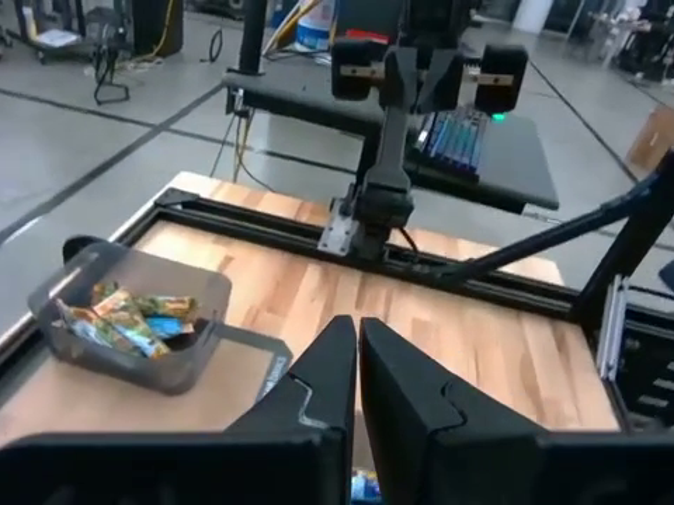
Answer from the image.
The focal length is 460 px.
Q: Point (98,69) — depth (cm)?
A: 339.9 cm
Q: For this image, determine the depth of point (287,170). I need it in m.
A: 2.835 m
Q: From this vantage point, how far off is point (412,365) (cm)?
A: 7.9 cm
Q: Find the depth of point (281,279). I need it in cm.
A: 69.9 cm
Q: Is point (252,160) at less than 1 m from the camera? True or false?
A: False
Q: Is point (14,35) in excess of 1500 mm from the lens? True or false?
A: True
